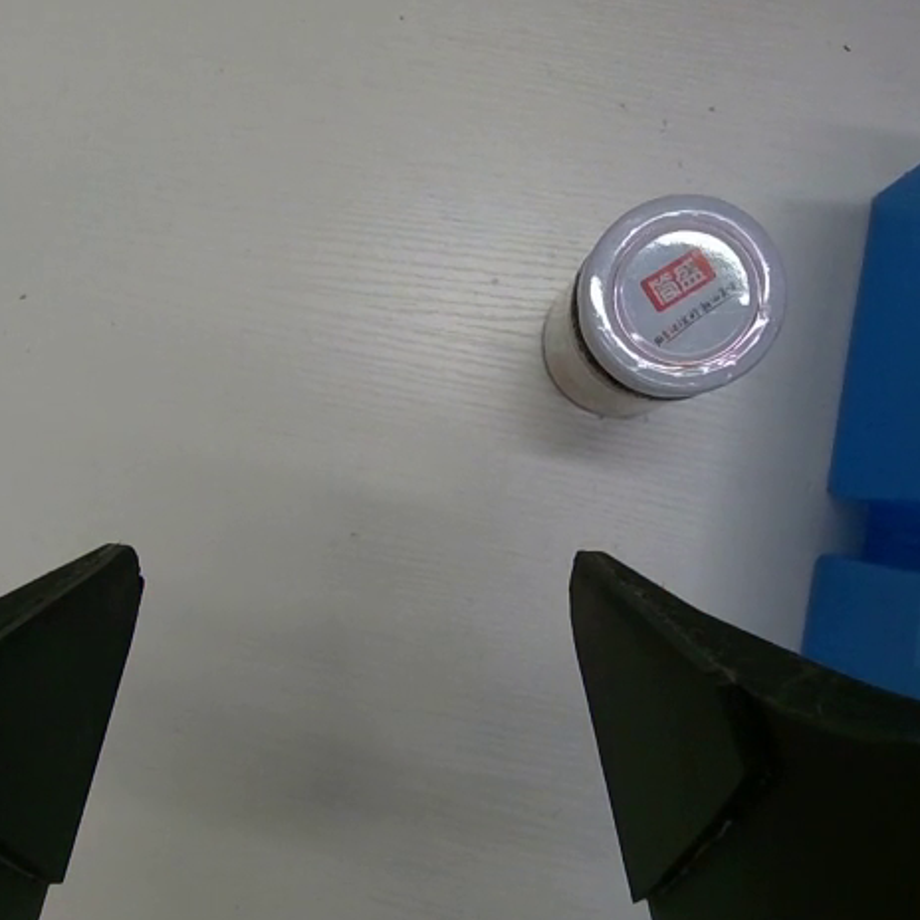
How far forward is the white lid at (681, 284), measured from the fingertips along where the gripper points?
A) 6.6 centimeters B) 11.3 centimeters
B
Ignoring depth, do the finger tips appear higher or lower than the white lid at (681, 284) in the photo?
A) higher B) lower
B
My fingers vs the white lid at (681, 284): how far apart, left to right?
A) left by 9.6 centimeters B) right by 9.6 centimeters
B
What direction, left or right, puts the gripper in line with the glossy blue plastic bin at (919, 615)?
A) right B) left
A
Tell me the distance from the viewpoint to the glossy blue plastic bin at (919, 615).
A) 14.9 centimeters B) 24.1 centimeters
B
